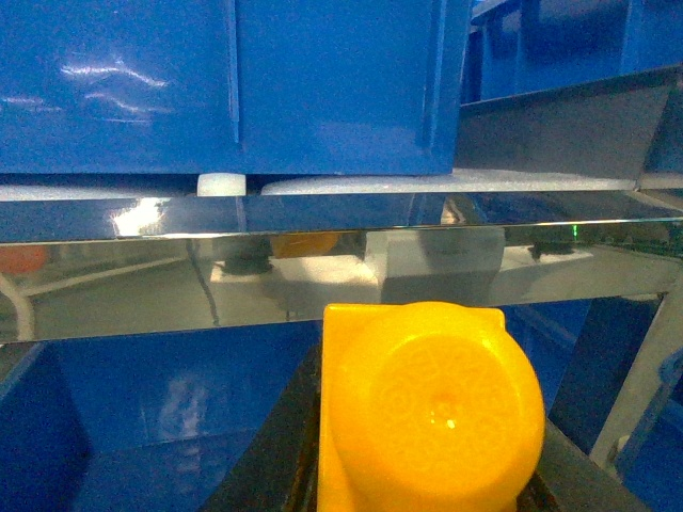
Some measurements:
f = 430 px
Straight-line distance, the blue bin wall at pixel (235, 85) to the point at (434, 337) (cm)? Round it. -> 18
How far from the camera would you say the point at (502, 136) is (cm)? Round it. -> 37
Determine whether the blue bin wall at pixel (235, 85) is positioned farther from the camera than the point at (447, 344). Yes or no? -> Yes.
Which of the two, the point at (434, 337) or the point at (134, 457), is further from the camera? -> point at (134, 457)
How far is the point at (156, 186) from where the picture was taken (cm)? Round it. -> 22
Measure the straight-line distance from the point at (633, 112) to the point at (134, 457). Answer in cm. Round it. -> 64
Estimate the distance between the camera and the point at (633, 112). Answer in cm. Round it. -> 23
